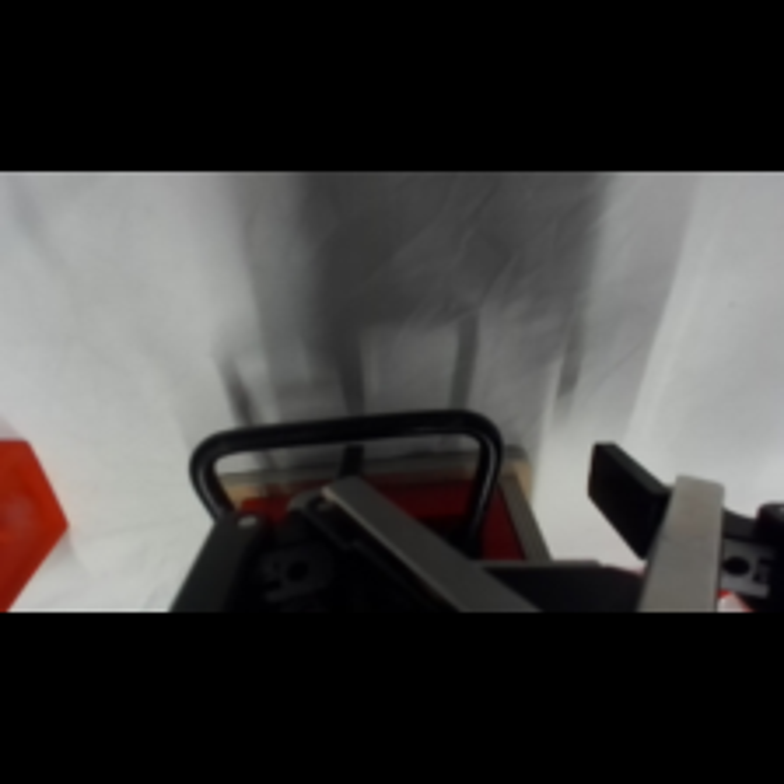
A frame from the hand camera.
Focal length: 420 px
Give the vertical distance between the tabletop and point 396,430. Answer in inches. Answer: 1.9 in
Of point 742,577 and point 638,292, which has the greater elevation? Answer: Point 742,577
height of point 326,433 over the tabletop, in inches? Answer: 1.9 in
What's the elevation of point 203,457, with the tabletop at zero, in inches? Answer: 1.9 in
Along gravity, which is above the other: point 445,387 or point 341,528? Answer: Point 341,528
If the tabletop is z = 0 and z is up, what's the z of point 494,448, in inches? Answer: 2.0 in
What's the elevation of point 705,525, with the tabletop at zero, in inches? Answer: 3.9 in
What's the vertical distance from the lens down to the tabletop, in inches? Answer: 6.2 in
